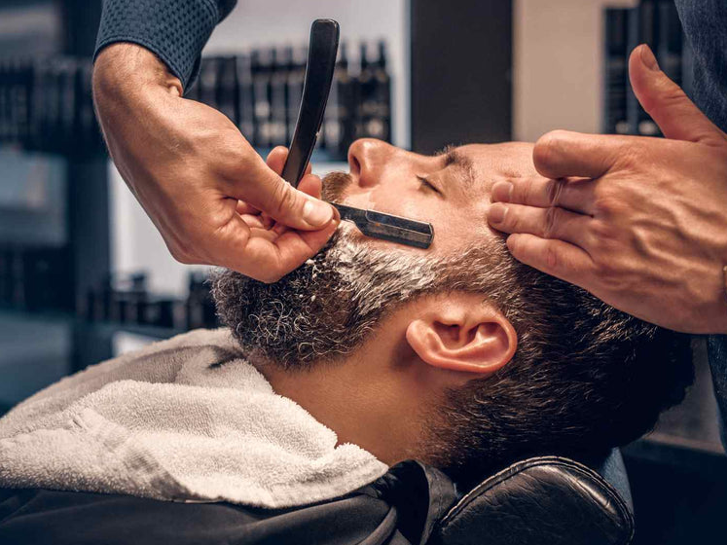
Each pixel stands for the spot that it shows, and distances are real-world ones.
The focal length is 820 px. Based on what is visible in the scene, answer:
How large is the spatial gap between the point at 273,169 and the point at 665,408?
2.34 feet

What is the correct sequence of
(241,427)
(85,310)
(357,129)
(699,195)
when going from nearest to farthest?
1. (699,195)
2. (241,427)
3. (357,129)
4. (85,310)

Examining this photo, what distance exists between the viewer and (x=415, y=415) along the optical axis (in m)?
1.21

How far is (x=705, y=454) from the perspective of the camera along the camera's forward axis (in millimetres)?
1812

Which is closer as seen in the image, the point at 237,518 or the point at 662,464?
the point at 237,518

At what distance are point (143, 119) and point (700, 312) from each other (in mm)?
789

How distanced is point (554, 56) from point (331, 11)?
93cm

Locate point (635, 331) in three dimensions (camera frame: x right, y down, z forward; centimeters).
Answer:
(39, 8, 120)

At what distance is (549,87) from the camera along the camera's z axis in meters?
2.69

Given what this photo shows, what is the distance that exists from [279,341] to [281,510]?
298 millimetres

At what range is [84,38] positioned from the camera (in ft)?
12.0

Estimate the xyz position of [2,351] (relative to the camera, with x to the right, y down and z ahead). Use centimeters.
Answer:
(-195, 43, 434)

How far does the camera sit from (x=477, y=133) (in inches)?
98.1

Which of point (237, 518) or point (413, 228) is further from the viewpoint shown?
point (413, 228)

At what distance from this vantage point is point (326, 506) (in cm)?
104

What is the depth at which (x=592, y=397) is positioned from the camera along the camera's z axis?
121cm

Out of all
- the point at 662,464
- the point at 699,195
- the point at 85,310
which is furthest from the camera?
the point at 85,310

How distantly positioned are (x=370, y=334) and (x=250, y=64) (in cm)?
195

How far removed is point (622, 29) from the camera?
7.01 ft

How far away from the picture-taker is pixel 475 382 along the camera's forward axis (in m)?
1.19

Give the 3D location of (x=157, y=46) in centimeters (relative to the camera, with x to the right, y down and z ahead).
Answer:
(-34, -37, 132)

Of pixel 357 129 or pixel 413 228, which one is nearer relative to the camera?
pixel 413 228

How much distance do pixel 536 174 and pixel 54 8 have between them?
3136mm
